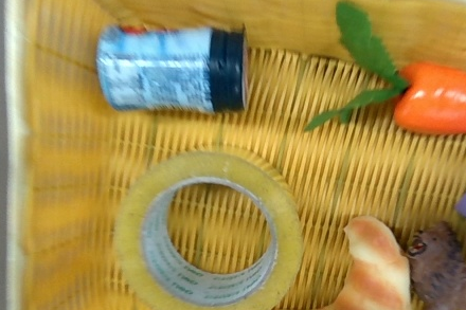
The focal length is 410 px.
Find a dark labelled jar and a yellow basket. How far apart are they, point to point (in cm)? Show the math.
Dark labelled jar: pixel (169, 68), depth: about 22.2 cm
Yellow basket: pixel (14, 211), depth: about 23.1 cm
Difference in the image plane: about 12.0 cm
Depth difference = 23.1 - 22.2 = 0.9 cm
Straight-line distance = sqrt(difference in the image plane^2 + depth difference^2) = sqrt(12.0^2 + 0.9^2) = 12.0 cm
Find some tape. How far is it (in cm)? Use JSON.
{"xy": [210, 239], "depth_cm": 29.9}
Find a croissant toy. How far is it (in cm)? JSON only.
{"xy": [357, 302], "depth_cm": 27.3}
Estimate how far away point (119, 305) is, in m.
0.310
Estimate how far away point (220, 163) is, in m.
0.234
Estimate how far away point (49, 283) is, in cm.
26.6
